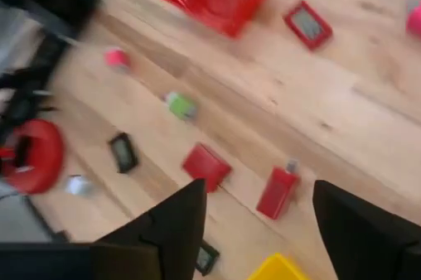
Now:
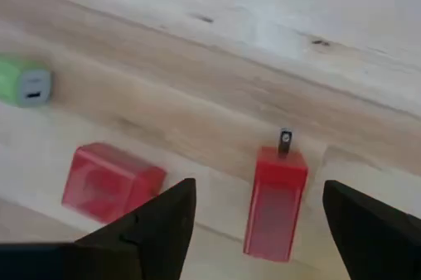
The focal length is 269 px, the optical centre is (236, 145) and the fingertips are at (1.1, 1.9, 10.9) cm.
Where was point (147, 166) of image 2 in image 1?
[222, 162]
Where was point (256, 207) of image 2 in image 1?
[268, 191]
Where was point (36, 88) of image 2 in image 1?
[189, 112]
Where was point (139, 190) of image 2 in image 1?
[216, 170]
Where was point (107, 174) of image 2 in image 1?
[205, 158]
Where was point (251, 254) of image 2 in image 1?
[259, 211]
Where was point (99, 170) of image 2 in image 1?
[203, 155]
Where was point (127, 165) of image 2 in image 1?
[215, 157]
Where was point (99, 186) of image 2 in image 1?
[199, 163]
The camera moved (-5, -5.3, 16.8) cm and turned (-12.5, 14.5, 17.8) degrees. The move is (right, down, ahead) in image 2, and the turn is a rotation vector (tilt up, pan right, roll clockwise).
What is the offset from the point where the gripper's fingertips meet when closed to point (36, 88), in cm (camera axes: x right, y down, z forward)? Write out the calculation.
Same point in image 1: (189, 112)
Lens distortion: too large to triangulate
Depth by eye ≈ 18.9 cm
Right of the camera ≈ -14.2 cm
Down from the camera ≈ -4.1 cm
From the fingertips = (right, down, depth) - fingertips = (-14.2, -4.1, 18.9) - (1.1, 1.9, 10.9) = (-15.3, -6.0, 8.0) cm
Between the fingers? no
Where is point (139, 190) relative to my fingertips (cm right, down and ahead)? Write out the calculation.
Same point in image 1: (216, 170)
Lens distortion: small
Without the rotation = (216, 170) rotated by (12.5, -14.5, -17.8) degrees = (145, 128)
Disparity in y = 128 - 190 = -62 px
Pixels from centre = 128 - 145 = -17 px
Depth = (focal length × move down - pixels from centre × move ahead) / disparity = (269 × (-5.3) - (-17) × 16.8) / (-62) = (-1425.7 - (-285.6)) / (-62) = -1140.1 / (-62) = 18.4 cm
Right of the camera = (x - centre x) × depth / focal length = (139 - 236) × 18.4 / 269 = -6.6 cm
Down from the camera = (y - centre y) × depth / focal length = (190 - 145) × 18.4 / 269 = 3.1 cm
From the fingertips = (right, down, depth) - fingertips = (-6.6, 3.1, 18.4) - (1.1, 1.9, 10.9) = (-7.7, 1.2, 7.5) cm
Between the fingers? no
